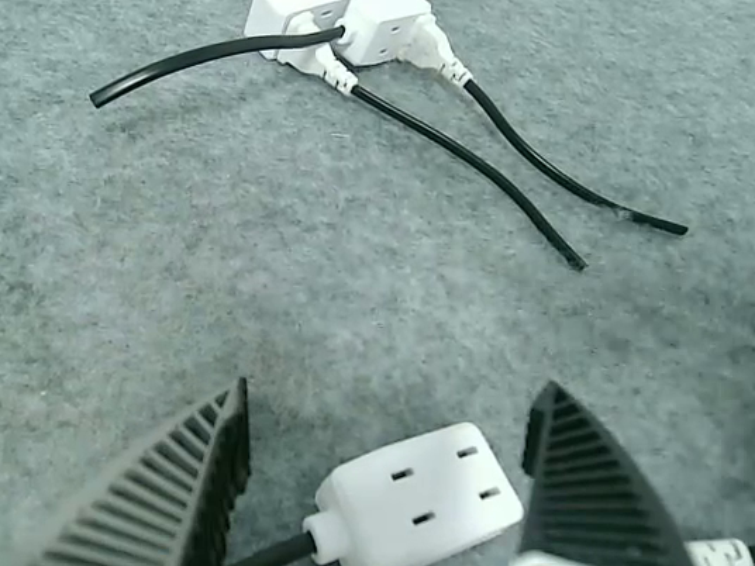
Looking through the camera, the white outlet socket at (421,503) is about 0.166 meters away.
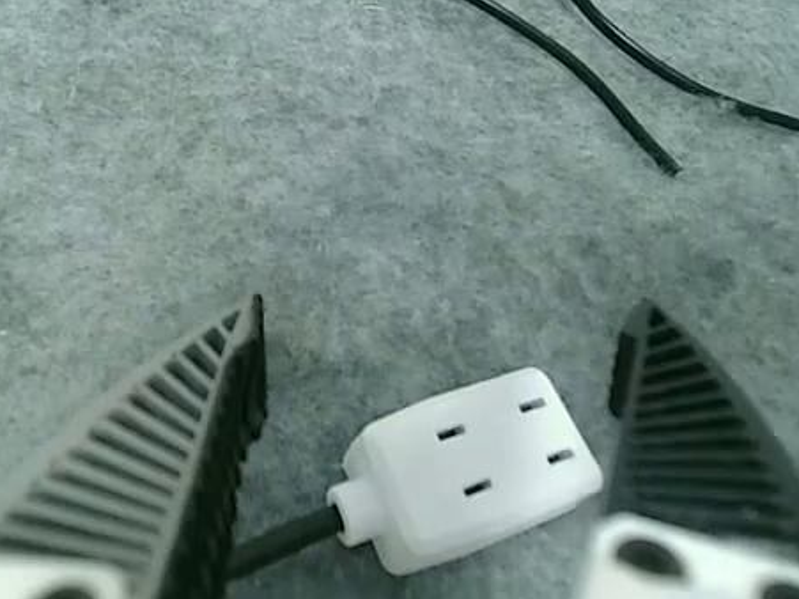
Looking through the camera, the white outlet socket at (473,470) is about 0.166 meters away.
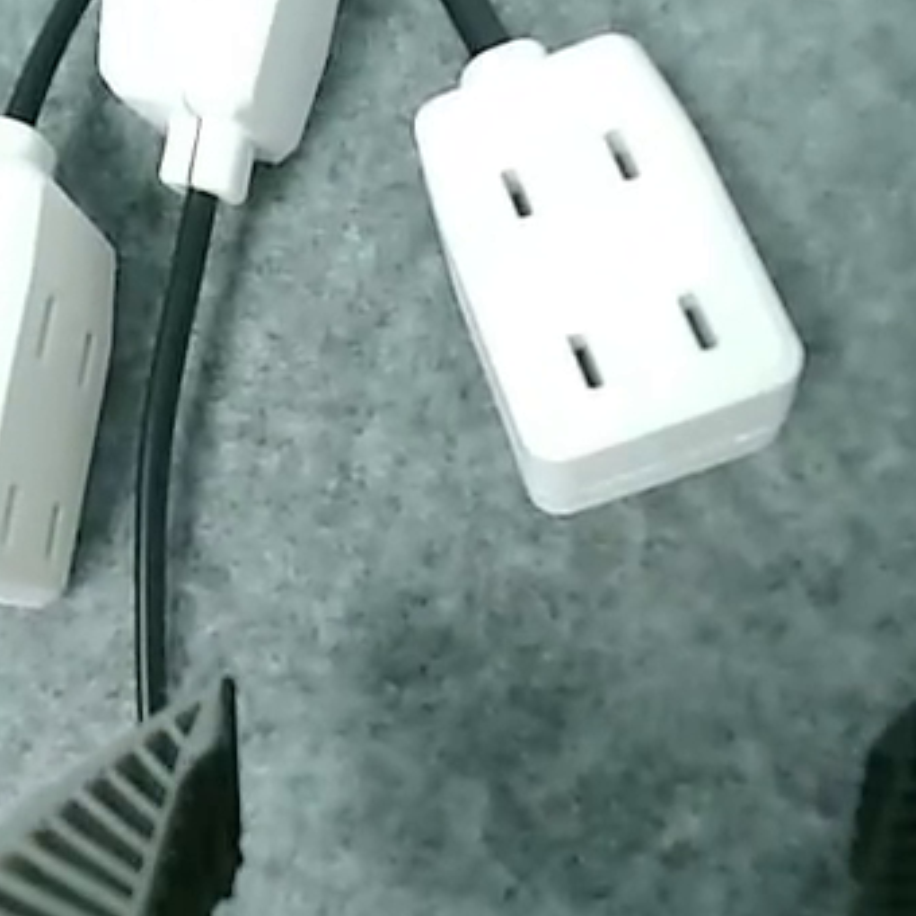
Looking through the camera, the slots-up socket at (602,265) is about 0.128 meters away.
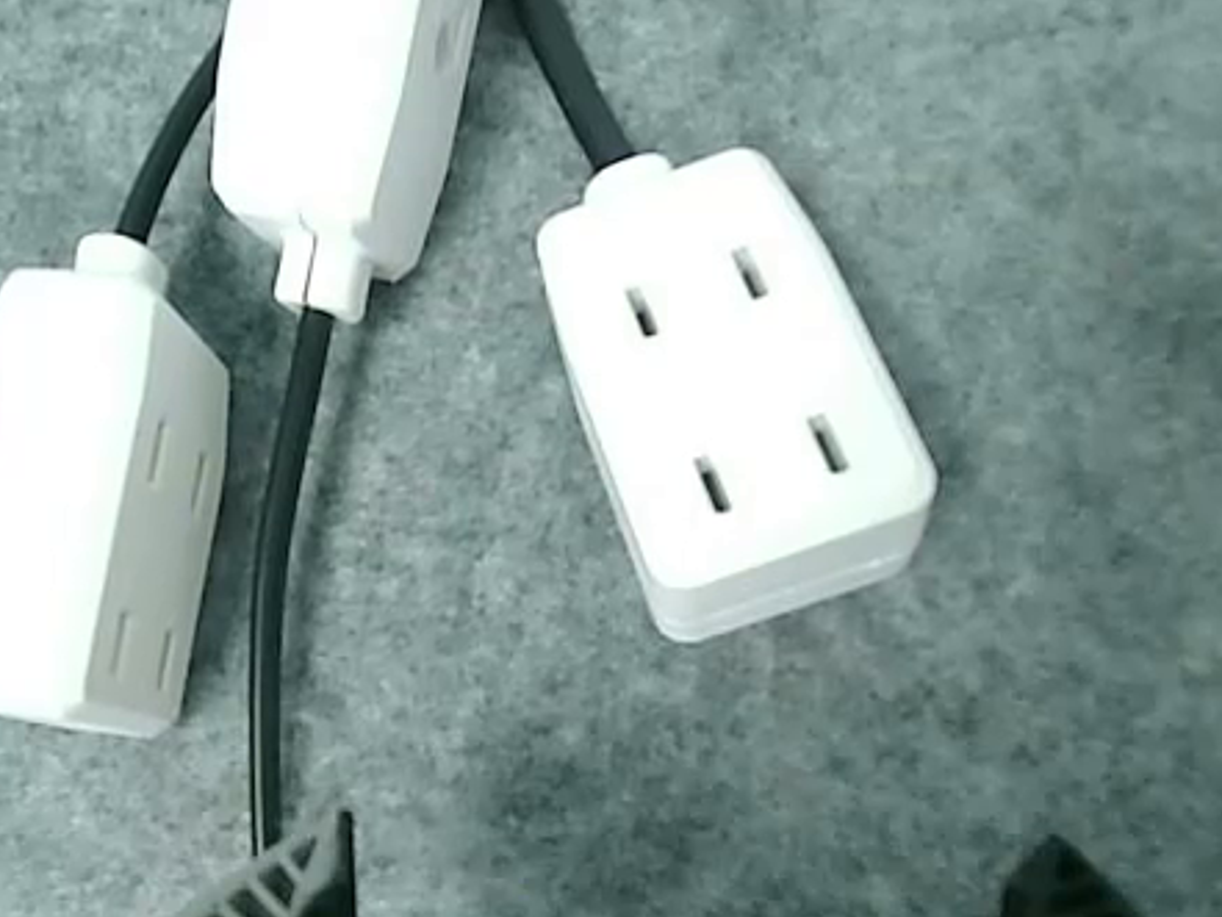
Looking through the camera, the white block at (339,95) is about 0.133 meters away.
